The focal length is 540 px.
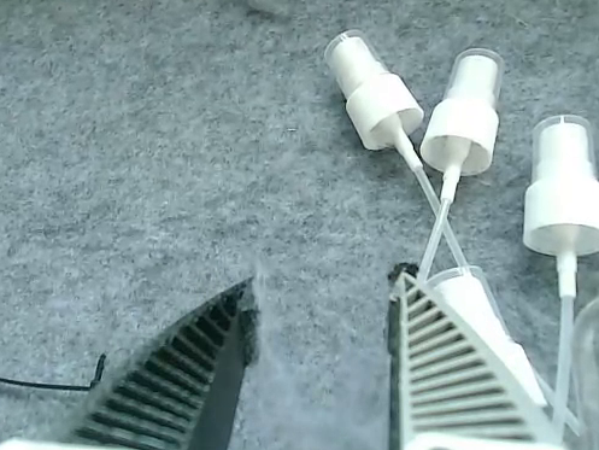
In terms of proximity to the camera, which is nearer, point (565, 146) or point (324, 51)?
point (565, 146)

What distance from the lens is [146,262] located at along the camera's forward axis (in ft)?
0.651

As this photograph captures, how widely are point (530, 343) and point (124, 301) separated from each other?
134 millimetres

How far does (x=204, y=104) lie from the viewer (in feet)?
0.735

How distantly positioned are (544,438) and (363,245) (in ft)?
0.356

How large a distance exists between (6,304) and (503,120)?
7.65 inches

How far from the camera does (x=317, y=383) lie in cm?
17.0

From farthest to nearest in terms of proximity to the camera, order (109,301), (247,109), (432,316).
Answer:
(247,109), (109,301), (432,316)

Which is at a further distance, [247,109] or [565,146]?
[247,109]

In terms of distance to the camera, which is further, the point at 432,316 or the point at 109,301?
the point at 109,301

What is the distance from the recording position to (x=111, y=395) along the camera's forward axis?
0.091 metres

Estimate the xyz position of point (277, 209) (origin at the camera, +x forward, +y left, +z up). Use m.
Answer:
(0.198, 0.008, 0.006)

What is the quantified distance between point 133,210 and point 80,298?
38mm

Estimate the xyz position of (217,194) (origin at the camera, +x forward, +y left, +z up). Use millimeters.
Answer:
(205, 31, 11)

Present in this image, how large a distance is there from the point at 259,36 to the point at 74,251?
0.389 ft

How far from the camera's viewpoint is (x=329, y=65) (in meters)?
0.220

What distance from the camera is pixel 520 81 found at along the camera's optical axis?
20.3 cm

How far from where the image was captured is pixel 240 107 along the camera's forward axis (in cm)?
22.0

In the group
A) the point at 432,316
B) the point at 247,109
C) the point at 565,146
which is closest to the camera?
the point at 432,316

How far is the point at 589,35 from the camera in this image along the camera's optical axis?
0.674 ft

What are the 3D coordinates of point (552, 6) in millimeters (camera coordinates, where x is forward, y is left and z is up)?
(214, -97, 84)

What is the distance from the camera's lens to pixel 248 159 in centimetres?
20.9

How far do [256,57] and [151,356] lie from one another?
161 millimetres
